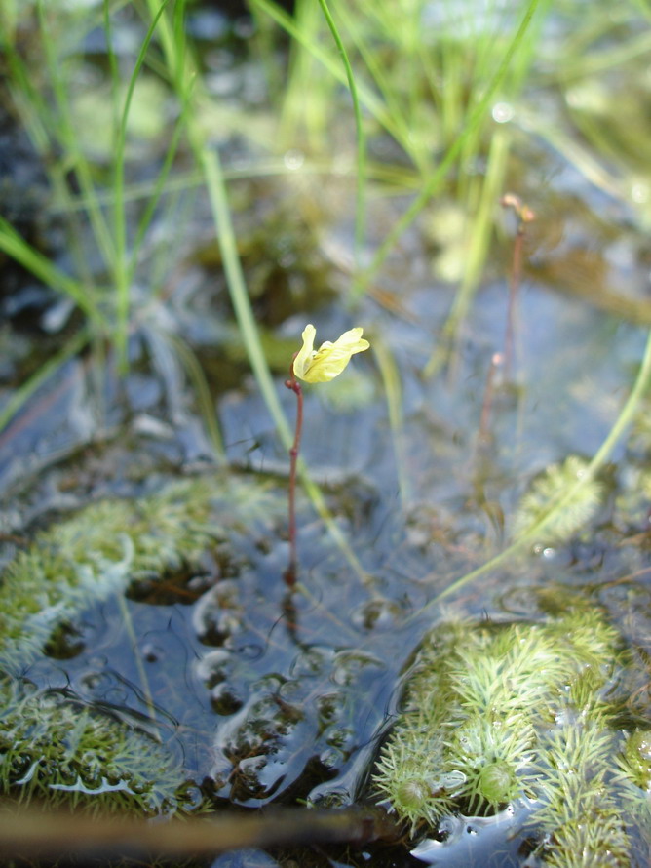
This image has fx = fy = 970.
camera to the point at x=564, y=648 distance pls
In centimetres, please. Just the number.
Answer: 18.8
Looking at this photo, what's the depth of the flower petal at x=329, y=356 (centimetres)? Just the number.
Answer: 16.7
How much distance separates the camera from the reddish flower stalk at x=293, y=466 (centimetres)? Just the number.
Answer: 19.2
